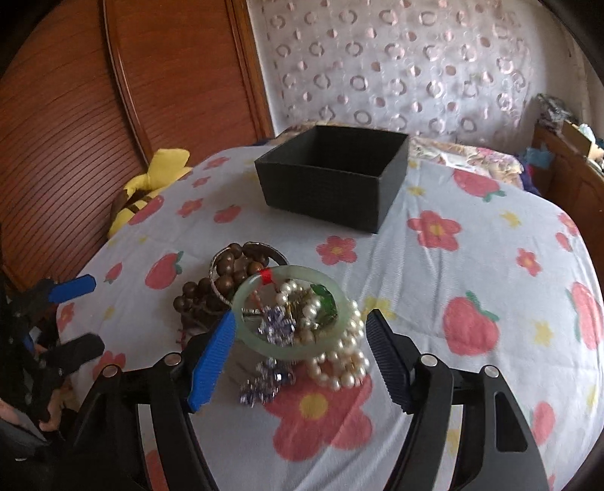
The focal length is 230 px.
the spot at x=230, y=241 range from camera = 22.6 centimeters
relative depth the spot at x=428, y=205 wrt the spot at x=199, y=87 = -54.8 centimeters
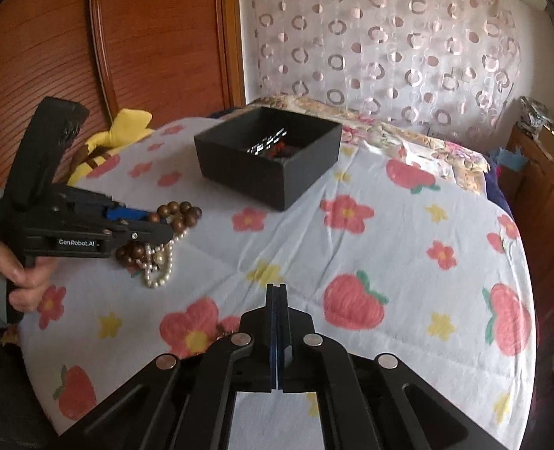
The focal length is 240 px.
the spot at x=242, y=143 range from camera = 31.9 centimeters
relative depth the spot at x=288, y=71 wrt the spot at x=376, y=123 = 68.2 centimeters
